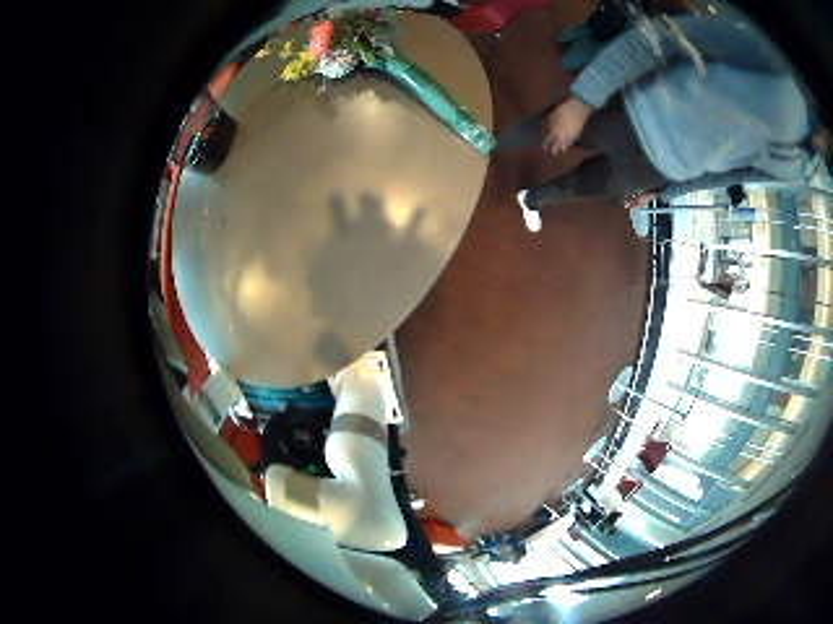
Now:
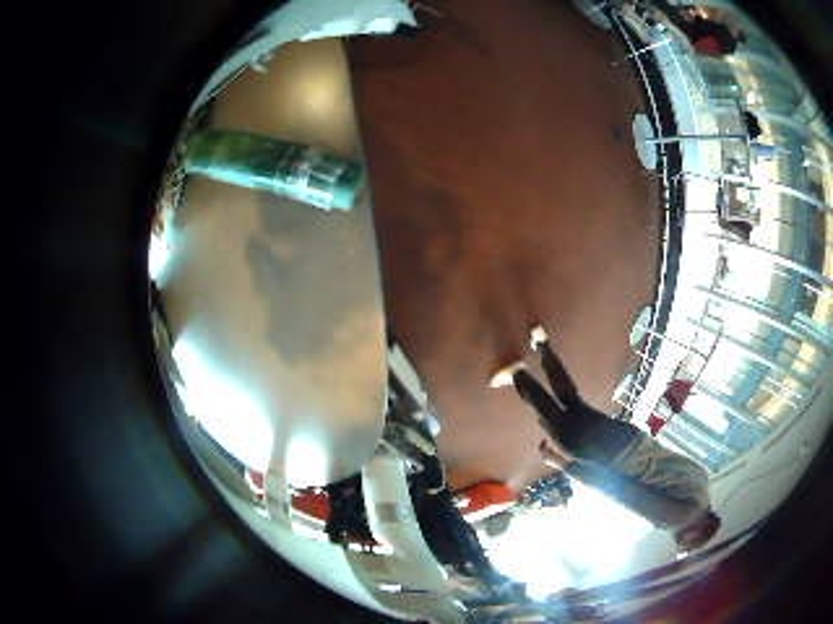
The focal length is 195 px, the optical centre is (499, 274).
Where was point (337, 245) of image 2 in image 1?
[471, 167]
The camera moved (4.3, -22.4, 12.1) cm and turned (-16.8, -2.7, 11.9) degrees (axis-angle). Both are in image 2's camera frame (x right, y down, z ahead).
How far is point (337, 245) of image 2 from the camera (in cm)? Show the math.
Match in image 1: (471, 167)
Lens distortion: too large to triangulate
Depth by eye ≈ 11.8 cm
